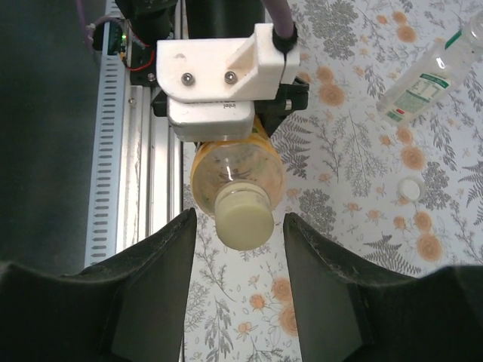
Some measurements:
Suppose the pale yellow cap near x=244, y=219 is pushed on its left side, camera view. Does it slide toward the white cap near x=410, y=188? Yes
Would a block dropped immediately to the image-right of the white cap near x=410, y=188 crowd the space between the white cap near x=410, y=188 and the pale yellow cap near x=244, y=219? No
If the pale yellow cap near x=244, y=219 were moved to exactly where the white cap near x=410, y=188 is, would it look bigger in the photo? No
